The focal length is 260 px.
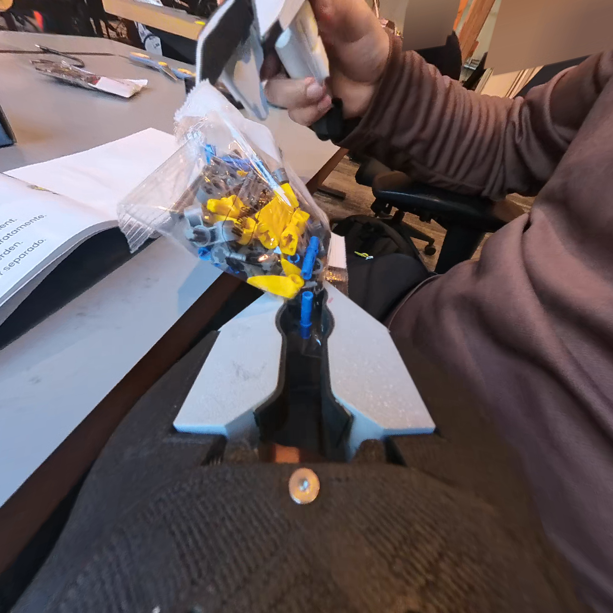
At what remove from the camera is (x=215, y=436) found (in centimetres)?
6.2

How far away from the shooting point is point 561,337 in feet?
0.46

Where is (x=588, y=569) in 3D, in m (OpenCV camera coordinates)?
(0.121, 0.112, 0.110)

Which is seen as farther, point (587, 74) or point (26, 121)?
point (26, 121)

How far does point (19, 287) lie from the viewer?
119 millimetres

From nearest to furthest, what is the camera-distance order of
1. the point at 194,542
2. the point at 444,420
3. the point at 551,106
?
1. the point at 194,542
2. the point at 444,420
3. the point at 551,106

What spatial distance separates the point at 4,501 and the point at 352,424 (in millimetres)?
122

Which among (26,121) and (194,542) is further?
(26,121)

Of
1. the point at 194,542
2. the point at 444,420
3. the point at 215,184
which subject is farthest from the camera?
the point at 215,184

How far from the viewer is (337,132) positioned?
0.27 m

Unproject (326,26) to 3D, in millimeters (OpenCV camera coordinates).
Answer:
(15, -218, 200)

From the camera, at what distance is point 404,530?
4.4 centimetres

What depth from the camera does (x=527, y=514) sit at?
50 millimetres

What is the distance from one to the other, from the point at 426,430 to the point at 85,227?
185mm

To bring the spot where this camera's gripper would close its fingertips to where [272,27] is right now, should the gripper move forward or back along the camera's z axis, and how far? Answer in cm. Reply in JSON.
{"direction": "back", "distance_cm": 2.5}

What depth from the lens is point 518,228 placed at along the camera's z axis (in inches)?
8.13

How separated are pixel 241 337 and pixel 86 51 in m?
0.85

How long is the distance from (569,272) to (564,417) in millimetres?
85

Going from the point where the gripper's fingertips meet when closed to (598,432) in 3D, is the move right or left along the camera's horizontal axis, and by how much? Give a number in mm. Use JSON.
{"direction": "right", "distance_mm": 130}

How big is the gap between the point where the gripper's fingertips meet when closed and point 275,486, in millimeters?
114

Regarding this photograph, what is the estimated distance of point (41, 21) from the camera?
171.3cm

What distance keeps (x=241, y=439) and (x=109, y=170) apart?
0.934 ft

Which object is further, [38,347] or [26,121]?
[26,121]

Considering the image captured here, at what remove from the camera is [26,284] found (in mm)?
121

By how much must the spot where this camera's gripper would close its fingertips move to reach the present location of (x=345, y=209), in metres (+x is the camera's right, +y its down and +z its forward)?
(0.267, -0.650, 1.618)

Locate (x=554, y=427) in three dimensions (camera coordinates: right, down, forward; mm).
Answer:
(122, 60, 127)

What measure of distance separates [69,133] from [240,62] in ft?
0.77
